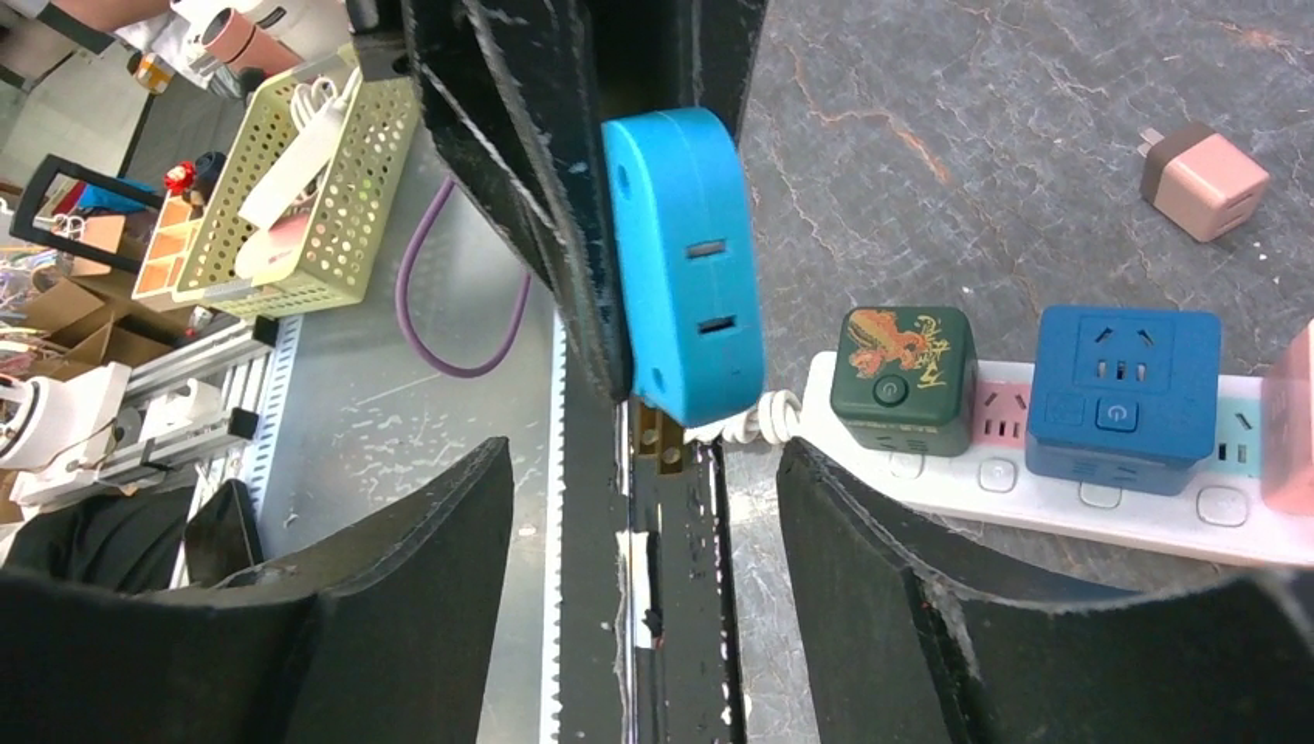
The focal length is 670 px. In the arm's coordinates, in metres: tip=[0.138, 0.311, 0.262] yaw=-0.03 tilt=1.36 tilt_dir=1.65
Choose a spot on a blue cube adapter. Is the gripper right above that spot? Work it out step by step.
Blue cube adapter: at (673, 158)
Where the gripper would land: (871, 588)
Gap right in the picture ≈ 0.033 m, ignoring height (the point only appears left of the landing spot because of the viewpoint)
Gap up in the picture ≈ 0.025 m
Picture right, in the arm's axes = (cos(yaw), sin(yaw)) = (cos(-0.03), sin(-0.03)) = (1.000, -0.030)
Picture up, in the arm's axes = (-sin(yaw), cos(yaw)) = (0.030, 1.000)
Move = gap right × picture right + gap up × picture up = 0.033 × (1.000, -0.030) + 0.025 × (0.030, 1.000) = (0.034, 0.024) m
Target = tip + move = (0.138, 0.311) + (0.034, 0.024) = (0.172, 0.335) m
Distance to move = √(0.034² + 0.024²) = 0.042 m
Lined up (within 0.02 m)? 0.042 ≥ 0.02, so no
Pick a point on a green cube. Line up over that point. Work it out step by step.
Green cube: at (905, 363)
Where the gripper would land: (871, 588)
Gap right in the picture ≈ 0.045 m
Gap up in the picture ≈ 0.083 m
Picture right, in the arm's axes = (cos(yaw), sin(yaw)) = (cos(-0.03), sin(-0.03)) = (1.000, -0.030)
Picture up, in the arm's axes = (-sin(yaw), cos(yaw)) = (0.030, 1.000)
Move = gap right × picture right + gap up × picture up = 0.045 × (1.000, -0.030) + 0.083 × (0.030, 1.000) = (0.047, 0.082) m
Target = tip + move = (0.138, 0.311) + (0.047, 0.082) = (0.185, 0.393) m
Distance to move = √(0.047² + 0.082²) = 0.095 m
Already lined up (within 0.02 m)? 0.095 ≥ 0.02, so no
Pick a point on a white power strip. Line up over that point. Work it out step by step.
White power strip: at (1210, 523)
Where the gripper would land: (871, 588)
Gap right in the picture ≈ 0.146 m
Gap up in the picture ≈ 0.012 m
Picture right, in the arm's axes = (cos(yaw), sin(yaw)) = (cos(-0.03), sin(-0.03)) = (1.000, -0.030)
Picture up, in the arm's axes = (-sin(yaw), cos(yaw)) = (0.030, 1.000)
Move = gap right × picture right + gap up × picture up = 0.146 × (1.000, -0.030) + 0.012 × (0.030, 1.000) = (0.146, 0.008) m
Target = tip + move = (0.138, 0.311) + (0.146, 0.008) = (0.284, 0.319) m
Distance to move = √(0.146² + 0.008²) = 0.146 m
Already lined up (within 0.02 m)? 0.146 ≥ 0.02, so no
